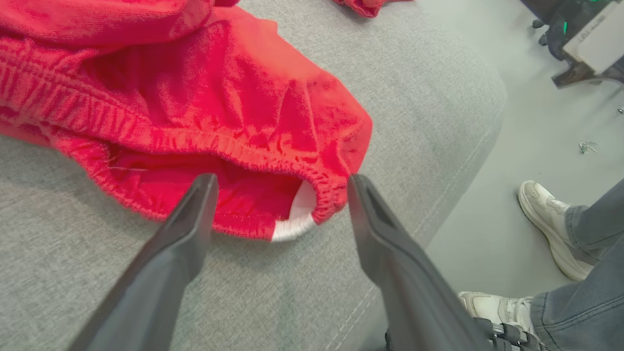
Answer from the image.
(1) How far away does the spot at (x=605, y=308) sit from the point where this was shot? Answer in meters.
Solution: 0.538 m
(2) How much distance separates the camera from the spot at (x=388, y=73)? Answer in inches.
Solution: 12.2 in
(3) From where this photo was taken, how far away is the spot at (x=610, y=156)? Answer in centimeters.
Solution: 149.0 cm
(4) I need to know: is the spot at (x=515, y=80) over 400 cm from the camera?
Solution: no
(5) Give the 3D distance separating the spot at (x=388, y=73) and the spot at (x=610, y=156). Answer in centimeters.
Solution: 168.8 cm
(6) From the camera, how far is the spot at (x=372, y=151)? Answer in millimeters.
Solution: 243 mm
